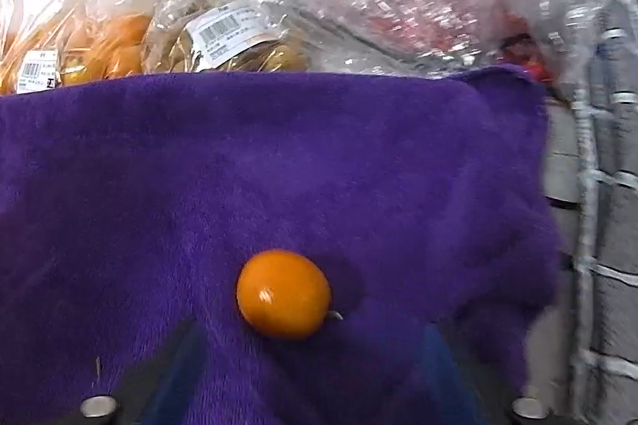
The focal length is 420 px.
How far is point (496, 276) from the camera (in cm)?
12.7
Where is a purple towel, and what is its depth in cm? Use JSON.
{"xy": [124, 202], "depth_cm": 19.9}
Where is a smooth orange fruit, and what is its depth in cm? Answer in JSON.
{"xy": [281, 293], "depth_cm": 13.9}
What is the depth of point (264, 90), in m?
0.198
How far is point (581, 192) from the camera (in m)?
0.167
